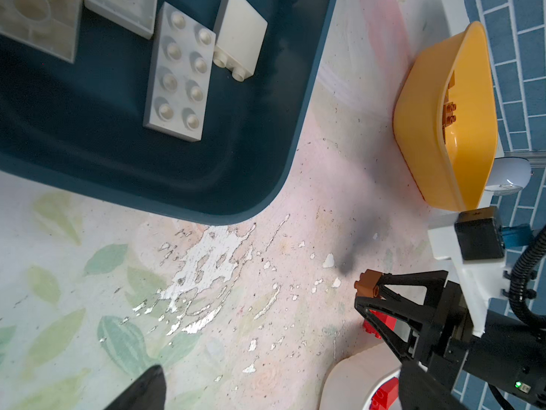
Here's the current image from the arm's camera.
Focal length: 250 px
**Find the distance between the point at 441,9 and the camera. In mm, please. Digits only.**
388

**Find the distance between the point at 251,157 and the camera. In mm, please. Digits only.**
189

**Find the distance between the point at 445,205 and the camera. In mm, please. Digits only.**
393

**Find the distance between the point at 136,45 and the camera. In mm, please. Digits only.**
163

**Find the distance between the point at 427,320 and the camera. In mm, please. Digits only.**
220

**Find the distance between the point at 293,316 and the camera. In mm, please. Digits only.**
274

